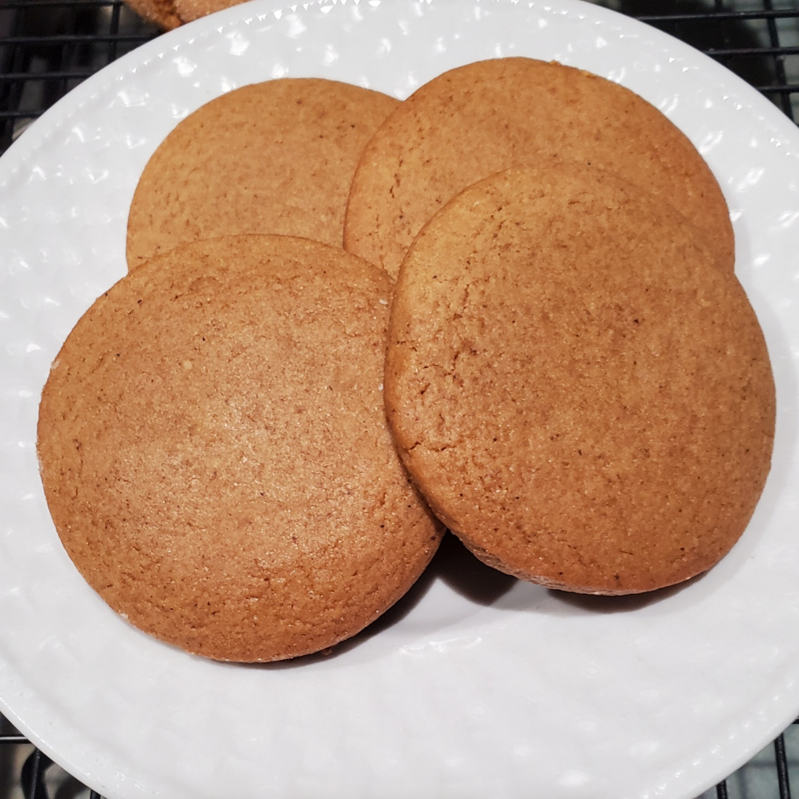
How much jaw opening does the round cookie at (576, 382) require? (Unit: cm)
7.7 cm
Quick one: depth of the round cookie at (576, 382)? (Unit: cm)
19.2 cm
